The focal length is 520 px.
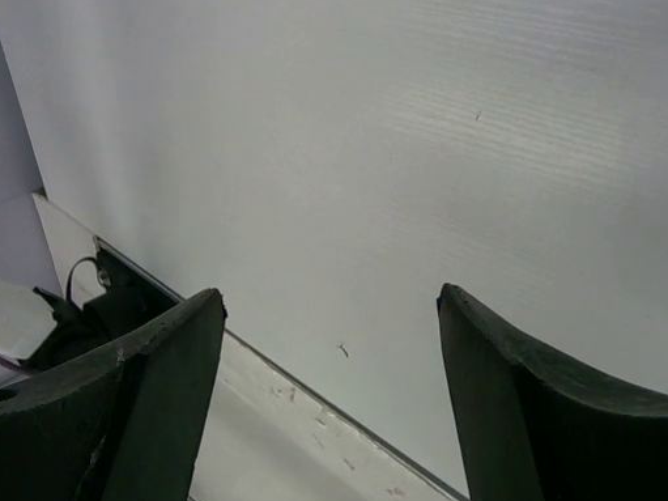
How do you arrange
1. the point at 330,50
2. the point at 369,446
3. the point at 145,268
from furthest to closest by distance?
the point at 145,268 → the point at 369,446 → the point at 330,50

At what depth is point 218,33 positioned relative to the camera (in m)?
0.36

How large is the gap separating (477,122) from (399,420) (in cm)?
24.8

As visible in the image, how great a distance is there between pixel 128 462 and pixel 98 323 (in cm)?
55.3

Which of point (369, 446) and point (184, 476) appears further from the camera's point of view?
point (369, 446)

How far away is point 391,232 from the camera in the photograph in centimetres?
33.2

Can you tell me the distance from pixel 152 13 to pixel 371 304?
28.8 centimetres

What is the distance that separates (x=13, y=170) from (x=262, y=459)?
1.780 feet

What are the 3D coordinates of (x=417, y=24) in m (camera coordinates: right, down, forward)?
(0.043, -0.116, 0.259)

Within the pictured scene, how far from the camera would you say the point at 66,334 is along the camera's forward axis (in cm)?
55.2

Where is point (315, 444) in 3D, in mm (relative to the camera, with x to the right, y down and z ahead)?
(-18, 190, 515)

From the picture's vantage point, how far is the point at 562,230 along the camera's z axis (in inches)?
9.94

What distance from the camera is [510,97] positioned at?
9.54 inches

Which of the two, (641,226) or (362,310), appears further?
(362,310)

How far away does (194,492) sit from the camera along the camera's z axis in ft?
2.87

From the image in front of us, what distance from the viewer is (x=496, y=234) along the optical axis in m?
0.28

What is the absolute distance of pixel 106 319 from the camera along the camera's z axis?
23.55 inches

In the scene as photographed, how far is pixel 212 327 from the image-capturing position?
0.14 meters

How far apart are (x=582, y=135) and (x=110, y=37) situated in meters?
0.42

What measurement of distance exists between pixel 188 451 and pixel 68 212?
2.320 feet

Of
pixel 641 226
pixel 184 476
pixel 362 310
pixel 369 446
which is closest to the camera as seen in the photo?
pixel 184 476

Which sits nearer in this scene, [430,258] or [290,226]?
[430,258]

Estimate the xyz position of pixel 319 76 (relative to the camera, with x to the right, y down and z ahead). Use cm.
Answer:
(-0.9, -10.8, 31.8)
